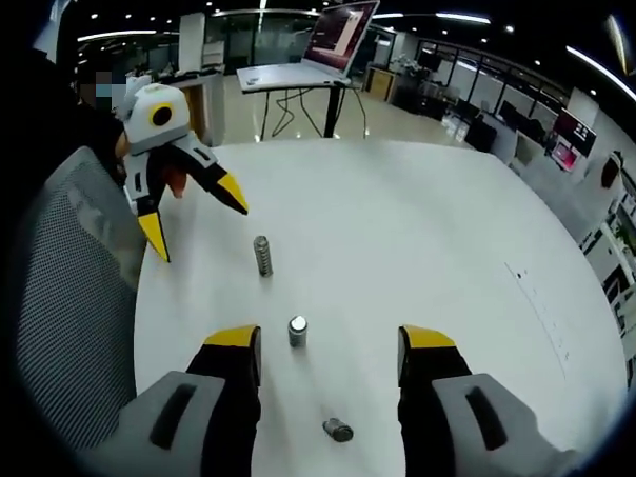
Which of point (346,54) and point (196,237) is at the greater distance from the camera?
point (346,54)
depth of point (283,144)
19.0 in
What's the distance between point (283,144) and point (346,54)?
11.3 in
From where the camera sits, does point (236,108) lie nearer than point (409,160)?
no
